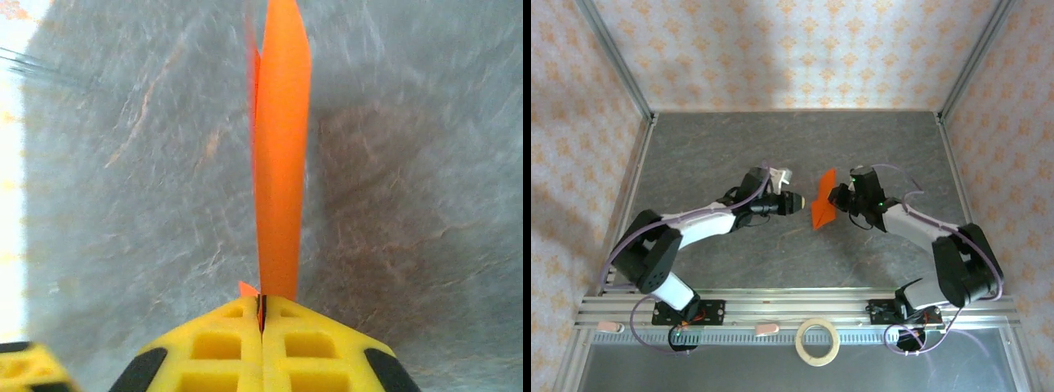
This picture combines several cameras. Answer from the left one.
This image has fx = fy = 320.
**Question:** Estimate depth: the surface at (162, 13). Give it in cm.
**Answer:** 29.0

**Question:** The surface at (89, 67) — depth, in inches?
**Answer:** 15.8

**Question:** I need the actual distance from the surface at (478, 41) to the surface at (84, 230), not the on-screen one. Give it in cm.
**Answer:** 42.4

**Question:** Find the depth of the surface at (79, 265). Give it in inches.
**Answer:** 15.8

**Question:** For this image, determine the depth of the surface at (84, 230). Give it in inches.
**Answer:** 15.6

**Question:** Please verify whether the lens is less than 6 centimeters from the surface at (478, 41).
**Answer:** No

